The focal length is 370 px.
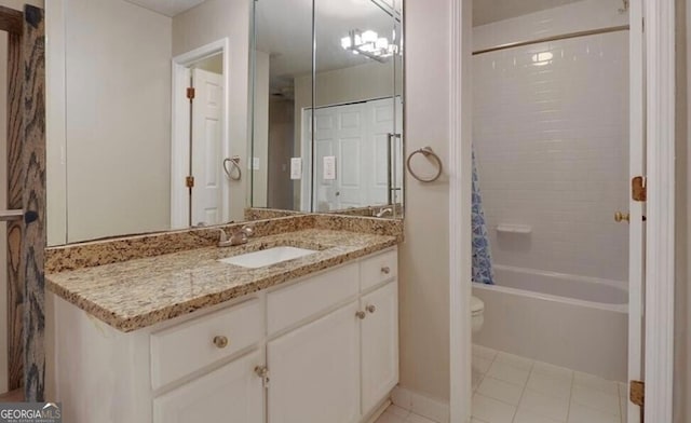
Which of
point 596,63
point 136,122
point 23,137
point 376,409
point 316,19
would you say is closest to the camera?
point 23,137

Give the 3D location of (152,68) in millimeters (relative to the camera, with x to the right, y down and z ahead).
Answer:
(-720, -535, 1365)

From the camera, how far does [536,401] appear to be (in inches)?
74.1

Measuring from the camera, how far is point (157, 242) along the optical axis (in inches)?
54.0

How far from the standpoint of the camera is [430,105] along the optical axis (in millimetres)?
1684

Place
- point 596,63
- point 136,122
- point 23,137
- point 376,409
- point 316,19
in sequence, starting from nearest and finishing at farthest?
point 23,137 < point 136,122 < point 376,409 < point 316,19 < point 596,63

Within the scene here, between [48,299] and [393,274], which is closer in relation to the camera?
[48,299]

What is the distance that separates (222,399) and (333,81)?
5.92 feet

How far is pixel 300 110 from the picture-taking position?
2.17m

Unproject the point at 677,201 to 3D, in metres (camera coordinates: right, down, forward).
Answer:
(1.22, -0.04, 1.34)

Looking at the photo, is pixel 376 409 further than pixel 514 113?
No

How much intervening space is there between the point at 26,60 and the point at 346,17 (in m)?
1.73

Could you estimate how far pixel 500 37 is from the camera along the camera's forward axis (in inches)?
120

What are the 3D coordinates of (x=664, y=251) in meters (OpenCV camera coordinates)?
(1.16, 0.15, 1.33)

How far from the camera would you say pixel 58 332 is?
103cm

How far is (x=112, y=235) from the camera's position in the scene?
1266 millimetres

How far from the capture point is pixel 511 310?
93.7 inches

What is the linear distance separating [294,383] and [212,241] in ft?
2.35

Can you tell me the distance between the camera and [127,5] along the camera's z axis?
1.30m

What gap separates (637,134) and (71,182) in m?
2.05

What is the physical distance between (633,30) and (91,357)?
2.14m

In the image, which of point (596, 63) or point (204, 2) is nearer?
point (204, 2)

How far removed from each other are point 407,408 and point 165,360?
136 centimetres
